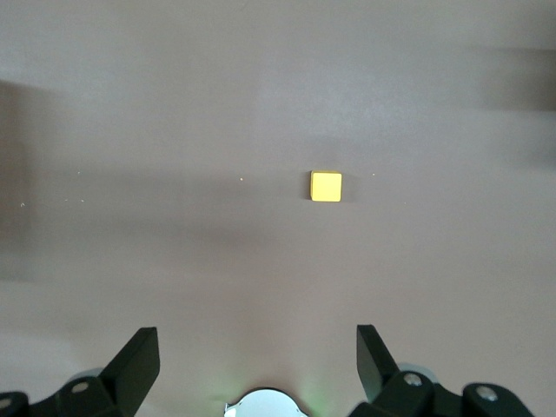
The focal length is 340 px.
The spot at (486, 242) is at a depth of 639 mm.
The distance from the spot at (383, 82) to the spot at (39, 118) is 632 mm.
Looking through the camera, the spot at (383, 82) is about 583 mm away.
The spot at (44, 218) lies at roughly 665 mm from the camera.
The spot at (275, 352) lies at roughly 710 mm from the camera.
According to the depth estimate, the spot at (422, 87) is 582 mm from the camera.
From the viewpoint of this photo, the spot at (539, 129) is 589 mm away.
